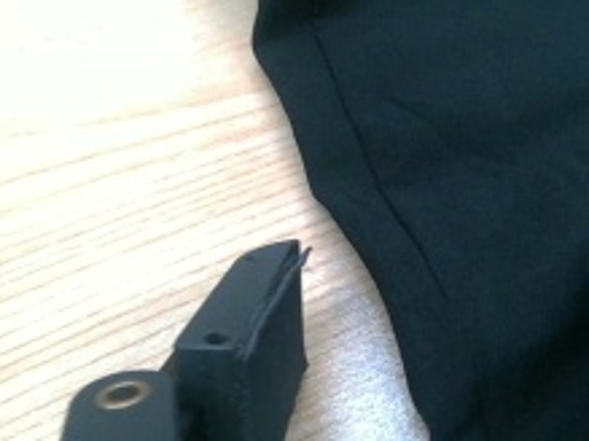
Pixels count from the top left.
Depth difference? the surface at <216, 154> vs. the surface at <356, 348>. -> about 3.2 cm
Check which of the wooden table located at <25, 130> and the surface at <587, 189> is farther from the camera. -> the wooden table located at <25, 130>
Say whether the surface at <550, 165> is located less than 30 cm from the camera that shot this. Yes or no? -> yes
Find the distance between the surface at <496, 428> and the camera. -> about 8.4 cm
Is the surface at <442, 103> further back in the scene than the surface at <68, 6>? Yes or no? -> no
What is the true 3D distance from the surface at <68, 6> to the surface at <356, 348>? -> about 12.7 cm
